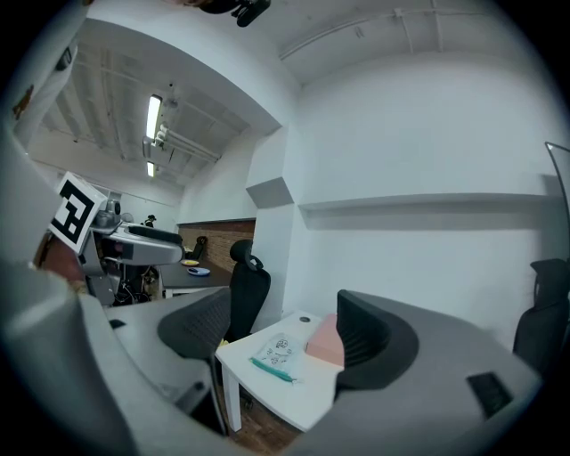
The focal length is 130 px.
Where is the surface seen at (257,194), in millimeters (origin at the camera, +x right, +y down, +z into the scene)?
(-212, -249, 1062)

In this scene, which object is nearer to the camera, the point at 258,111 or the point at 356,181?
the point at 356,181

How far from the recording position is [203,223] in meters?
2.650

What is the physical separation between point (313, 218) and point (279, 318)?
763mm

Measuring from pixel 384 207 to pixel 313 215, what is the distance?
1.636 feet

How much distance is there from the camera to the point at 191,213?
3.044 meters

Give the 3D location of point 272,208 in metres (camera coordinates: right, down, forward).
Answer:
(-0.096, -0.132, 1.071)

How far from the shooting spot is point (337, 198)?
0.757m

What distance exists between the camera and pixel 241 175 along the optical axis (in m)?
1.691

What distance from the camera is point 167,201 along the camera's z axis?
4508mm

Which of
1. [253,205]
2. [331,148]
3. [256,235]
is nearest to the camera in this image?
[331,148]

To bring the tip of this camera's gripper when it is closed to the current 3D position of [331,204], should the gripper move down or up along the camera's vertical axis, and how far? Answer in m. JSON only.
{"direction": "up", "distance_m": 0.188}

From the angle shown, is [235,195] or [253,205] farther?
[235,195]

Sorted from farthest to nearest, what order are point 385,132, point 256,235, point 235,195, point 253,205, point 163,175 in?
point 163,175 > point 235,195 > point 253,205 > point 256,235 > point 385,132

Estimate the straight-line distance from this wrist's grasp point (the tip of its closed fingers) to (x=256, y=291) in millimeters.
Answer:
723

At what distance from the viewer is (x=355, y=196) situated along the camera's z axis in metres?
0.691

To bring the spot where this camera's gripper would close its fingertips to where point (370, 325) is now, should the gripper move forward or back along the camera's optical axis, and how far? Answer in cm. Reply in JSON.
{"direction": "back", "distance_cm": 5.9}

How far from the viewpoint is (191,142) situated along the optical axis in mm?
2069

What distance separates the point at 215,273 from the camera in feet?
4.777

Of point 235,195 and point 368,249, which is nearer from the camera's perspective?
point 368,249

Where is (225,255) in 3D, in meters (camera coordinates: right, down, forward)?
(-0.832, 0.429, 1.807)

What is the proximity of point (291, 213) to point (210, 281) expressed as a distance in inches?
40.20

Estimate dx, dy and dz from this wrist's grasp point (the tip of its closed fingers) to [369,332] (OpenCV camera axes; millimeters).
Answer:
(47, -2, -59)

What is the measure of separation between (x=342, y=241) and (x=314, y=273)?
0.301 meters

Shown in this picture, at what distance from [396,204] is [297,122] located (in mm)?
1144

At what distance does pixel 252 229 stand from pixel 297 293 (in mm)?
885

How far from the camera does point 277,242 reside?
0.956 meters
